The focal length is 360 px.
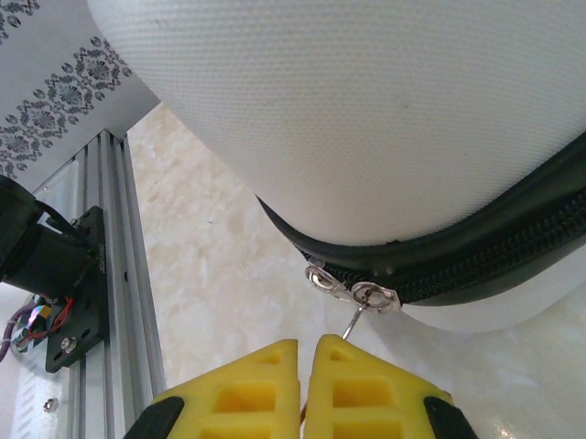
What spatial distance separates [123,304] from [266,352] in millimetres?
291

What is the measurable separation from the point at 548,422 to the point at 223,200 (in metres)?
0.273

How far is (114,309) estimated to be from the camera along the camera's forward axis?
12.63 inches

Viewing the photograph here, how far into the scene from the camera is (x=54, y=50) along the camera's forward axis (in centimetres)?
51.2

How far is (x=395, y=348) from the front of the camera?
7.54 inches

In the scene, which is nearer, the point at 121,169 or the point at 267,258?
the point at 267,258

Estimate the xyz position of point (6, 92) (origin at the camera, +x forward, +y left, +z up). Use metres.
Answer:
(0.519, 0.417, 0.190)

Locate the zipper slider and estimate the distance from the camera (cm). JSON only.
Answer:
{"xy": [352, 293], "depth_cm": 10.5}

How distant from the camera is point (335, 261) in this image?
0.329 ft

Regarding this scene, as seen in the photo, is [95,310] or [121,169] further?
[121,169]

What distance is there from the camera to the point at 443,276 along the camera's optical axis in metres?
0.094

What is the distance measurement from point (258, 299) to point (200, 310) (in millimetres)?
55

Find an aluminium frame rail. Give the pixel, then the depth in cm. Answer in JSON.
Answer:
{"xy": [128, 274], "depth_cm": 35.2}

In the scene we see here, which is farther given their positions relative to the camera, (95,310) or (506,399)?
(95,310)

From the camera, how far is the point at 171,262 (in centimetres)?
32.6

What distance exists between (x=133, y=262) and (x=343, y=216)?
0.321 m

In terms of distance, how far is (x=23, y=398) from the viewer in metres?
0.331

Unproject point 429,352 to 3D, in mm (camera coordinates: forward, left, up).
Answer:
(182, -69, -66)

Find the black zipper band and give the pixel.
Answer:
(493, 255)

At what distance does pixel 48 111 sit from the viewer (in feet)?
1.815
